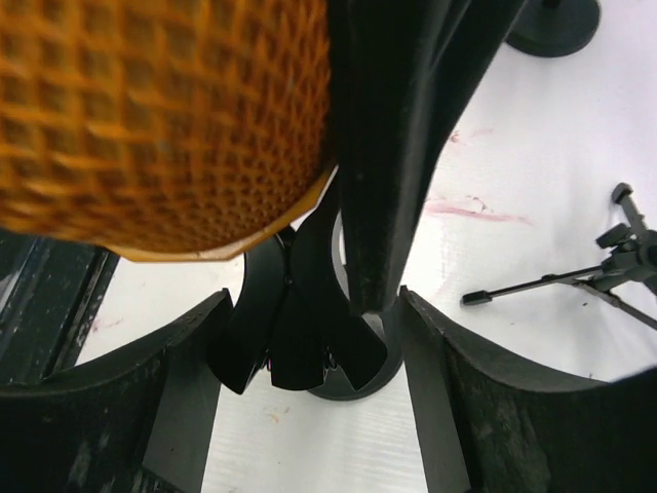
Input: how far do the fingers have to go forward to get to the clamp stand at pixel [550, 28]
Report lengths in cm. Roughly is fine. Write numbers in words.
Output: thirty-six centimetres
Input: Determine whether the small black tripod is within 30 centimetres of the end-effector fingertips. True or false?
Output: true
Input: Checking alignment with the clamp stand at pixel [550, 28]: does the arm go left or right?
Output: right
